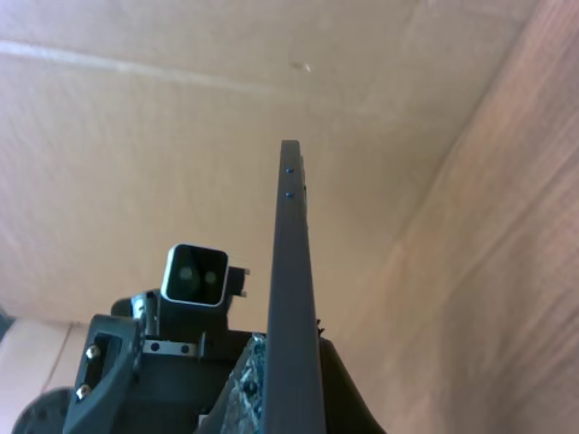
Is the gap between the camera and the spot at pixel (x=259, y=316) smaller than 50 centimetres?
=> No.
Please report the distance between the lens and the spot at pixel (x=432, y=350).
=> About 54.2 centimetres.
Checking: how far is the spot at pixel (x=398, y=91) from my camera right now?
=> About 47.4 centimetres.
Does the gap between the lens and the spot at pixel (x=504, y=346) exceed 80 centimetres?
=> No.
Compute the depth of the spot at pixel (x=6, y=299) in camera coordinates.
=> About 83.0 centimetres.
